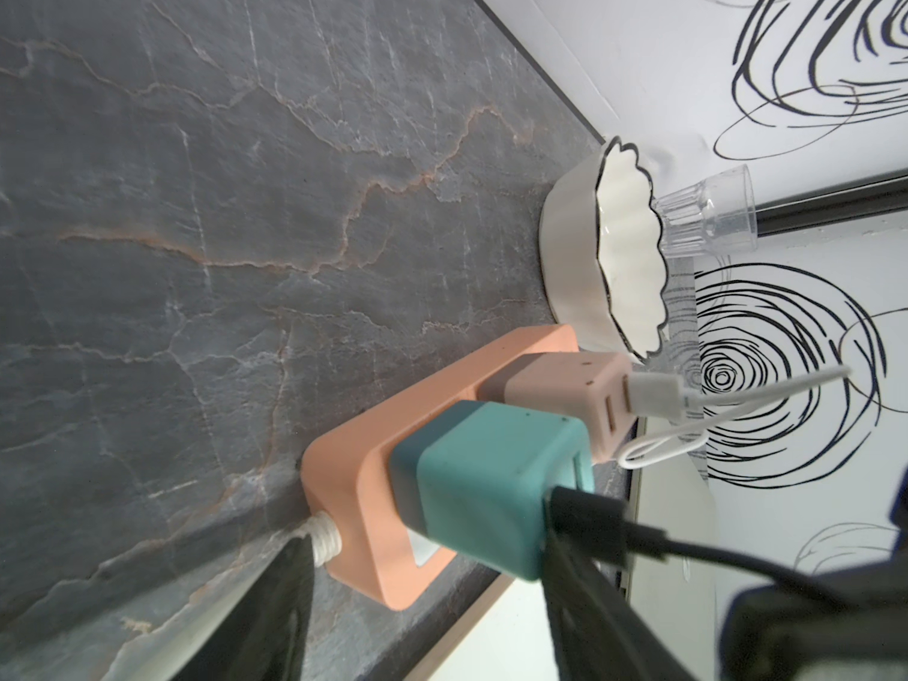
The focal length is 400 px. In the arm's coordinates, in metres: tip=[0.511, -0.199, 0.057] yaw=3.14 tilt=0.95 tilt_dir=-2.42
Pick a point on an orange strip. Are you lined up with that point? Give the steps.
Orange strip: at (344, 490)
Spot straight below the gripper: (348, 520)
Gap right in the picture ~ -0.001 m
Gap up in the picture ~ 0.008 m
Picture right, in the arm's axes = (cos(yaw), sin(yaw)) = (cos(3.14), sin(3.14)) = (-1.000, 0.002)
Picture up, in the arm's axes = (-sin(yaw), cos(yaw)) = (-0.002, -1.000)
Move = gap right * picture right + gap up * picture up = -0.001 * (-1.000, 0.002) + 0.008 * (-0.002, -1.000) = (0.001, -0.008) m
Target = tip + move = (0.511, -0.199) + (0.001, -0.008) = (0.512, -0.207) m
Distance to move = sqrt(0.001**2 + (-0.008)**2) = 0.008 m
Lined up (within 0.02 m)? 0.008 < 0.02, so yes
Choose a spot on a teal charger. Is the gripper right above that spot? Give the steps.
Teal charger: at (481, 490)
Spot straight below the gripper: (348, 520)
Gap right in the picture ~ 0.009 m
Gap up in the picture ~ 0.013 m
Picture right, in the arm's axes = (cos(yaw), sin(yaw)) = (cos(3.14), sin(3.14)) = (-1.000, 0.002)
Picture up, in the arm's axes = (-sin(yaw), cos(yaw)) = (-0.002, -1.000)
Move = gap right * picture right + gap up * picture up = 0.009 * (-1.000, 0.002) + 0.013 * (-0.002, -1.000) = (-0.009, -0.013) m
Target = tip + move = (0.511, -0.199) + (-0.009, -0.013) = (0.502, -0.212) m
Distance to move = sqrt((-0.009)**2 + (-0.013)**2) = 0.016 m
Lined up (within 0.02 m)? 0.016 < 0.02, so yes
